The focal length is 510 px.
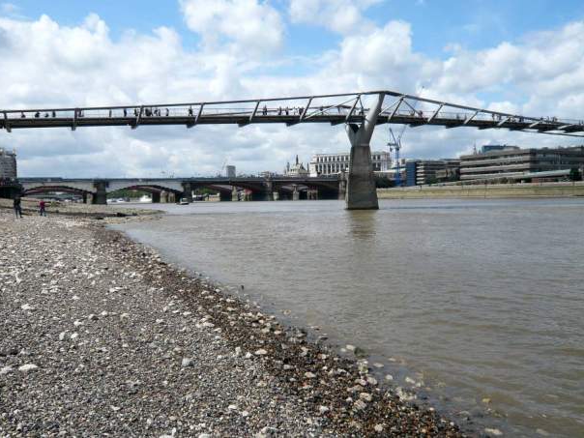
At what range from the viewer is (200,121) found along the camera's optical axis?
7630cm

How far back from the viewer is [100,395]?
20.5 ft

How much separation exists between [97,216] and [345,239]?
145ft

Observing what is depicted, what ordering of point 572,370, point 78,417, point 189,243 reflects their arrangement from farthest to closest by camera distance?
point 189,243
point 572,370
point 78,417

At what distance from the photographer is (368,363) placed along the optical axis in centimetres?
869

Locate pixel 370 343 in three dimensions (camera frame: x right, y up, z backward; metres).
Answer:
(1.55, -2.45, -9.93)

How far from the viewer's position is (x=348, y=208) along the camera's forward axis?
254 feet

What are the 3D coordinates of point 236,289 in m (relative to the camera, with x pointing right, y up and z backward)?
(-1.77, -2.24, -16.08)

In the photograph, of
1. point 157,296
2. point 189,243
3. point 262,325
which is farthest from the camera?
point 189,243

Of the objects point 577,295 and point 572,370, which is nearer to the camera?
point 572,370

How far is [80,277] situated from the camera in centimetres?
1508

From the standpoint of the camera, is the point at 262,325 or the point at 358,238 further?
the point at 358,238

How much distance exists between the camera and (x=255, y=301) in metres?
14.2

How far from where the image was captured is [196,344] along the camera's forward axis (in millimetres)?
8779

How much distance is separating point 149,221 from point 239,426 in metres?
57.2

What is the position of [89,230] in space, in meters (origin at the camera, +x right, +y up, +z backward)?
(-15.20, -0.87, -38.02)

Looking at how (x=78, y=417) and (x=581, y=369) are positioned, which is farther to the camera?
(x=581, y=369)

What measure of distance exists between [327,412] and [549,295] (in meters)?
10.4

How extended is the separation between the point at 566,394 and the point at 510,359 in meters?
1.53

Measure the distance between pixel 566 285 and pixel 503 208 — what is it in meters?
65.8

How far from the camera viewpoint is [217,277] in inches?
732

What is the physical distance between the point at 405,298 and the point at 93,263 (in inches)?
444

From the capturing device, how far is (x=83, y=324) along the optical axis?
9.49 meters
